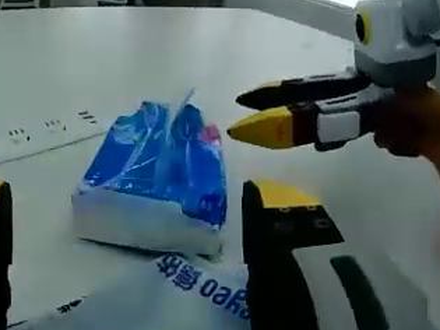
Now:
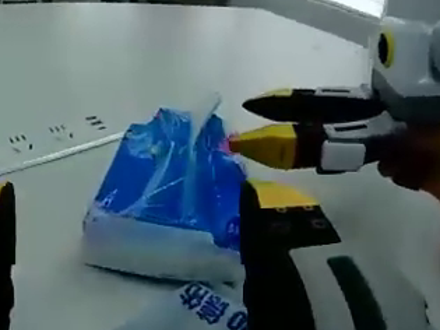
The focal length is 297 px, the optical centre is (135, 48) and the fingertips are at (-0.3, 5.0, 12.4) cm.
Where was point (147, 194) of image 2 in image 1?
[125, 170]
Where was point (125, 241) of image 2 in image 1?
[108, 214]
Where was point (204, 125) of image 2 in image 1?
[179, 113]
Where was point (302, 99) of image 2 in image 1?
[290, 87]
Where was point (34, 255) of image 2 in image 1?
[30, 229]
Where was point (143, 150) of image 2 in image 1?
[126, 137]
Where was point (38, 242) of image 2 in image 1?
[34, 219]
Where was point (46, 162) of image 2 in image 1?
[42, 152]
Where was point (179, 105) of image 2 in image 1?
[161, 98]
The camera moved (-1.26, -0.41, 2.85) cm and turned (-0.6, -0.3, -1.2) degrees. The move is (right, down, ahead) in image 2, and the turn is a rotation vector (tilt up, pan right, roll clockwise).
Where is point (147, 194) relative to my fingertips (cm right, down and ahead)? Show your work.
Same point in image 1: (125, 170)
Lens distortion: too large to triangulate
Depth by eye ≈ 14.4 cm
Right of the camera ≈ 0.6 cm
Down from the camera ≈ 7.7 cm
From the fingertips = (right, down, depth) - fingertips = (0.6, 7.7, 14.4) - (-0.3, 5.0, 12.4) = (0.9, 2.7, 2.0) cm
Between the fingers? no
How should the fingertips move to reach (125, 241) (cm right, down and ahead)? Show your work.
Same point in image 1: (108, 214)
Lens distortion: too large to triangulate
Depth by eye ≈ 13.2 cm
Right of the camera ≈ -0.5 cm
Down from the camera ≈ 10.1 cm
From the fingertips = (right, down, depth) - fingertips = (-0.5, 10.1, 13.2) - (-0.3, 5.0, 12.4) = (-0.2, 5.1, 0.8) cm
Between the fingers? no
